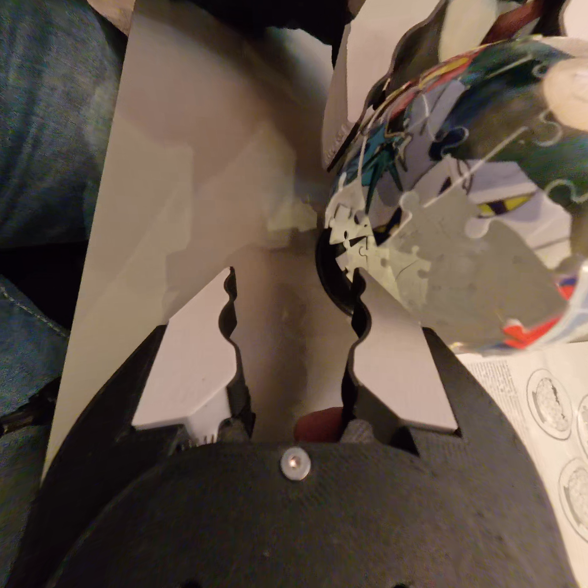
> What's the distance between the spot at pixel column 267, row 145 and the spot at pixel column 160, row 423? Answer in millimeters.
Roughly 200 mm.
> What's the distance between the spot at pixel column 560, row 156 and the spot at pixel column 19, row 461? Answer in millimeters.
Roughly 286 mm.
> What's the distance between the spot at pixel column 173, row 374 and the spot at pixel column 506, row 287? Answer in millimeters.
Roughly 99 mm.
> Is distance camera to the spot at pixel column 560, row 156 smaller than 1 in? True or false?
false
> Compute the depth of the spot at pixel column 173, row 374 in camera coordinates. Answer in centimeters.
Close to 7.2 cm.
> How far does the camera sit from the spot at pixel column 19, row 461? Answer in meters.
0.153 m from the camera.
